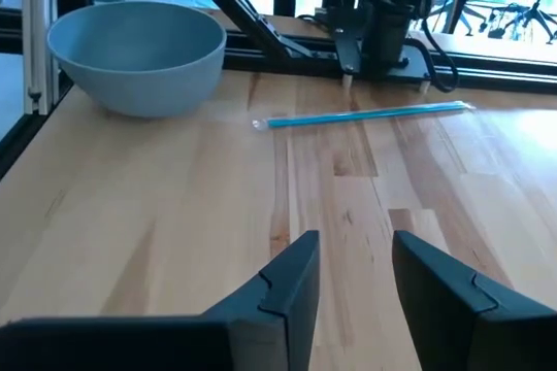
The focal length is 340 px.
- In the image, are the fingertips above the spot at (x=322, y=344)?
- Yes.
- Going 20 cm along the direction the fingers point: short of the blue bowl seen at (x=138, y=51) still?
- Yes
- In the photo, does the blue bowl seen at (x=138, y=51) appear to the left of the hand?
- Yes
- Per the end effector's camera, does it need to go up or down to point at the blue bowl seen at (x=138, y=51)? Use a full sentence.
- In this camera frame, the fingers aim at the blue bowl seen at (x=138, y=51) once they move up.
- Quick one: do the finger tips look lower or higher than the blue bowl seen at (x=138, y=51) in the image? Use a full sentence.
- The finger tips are lower in the image.
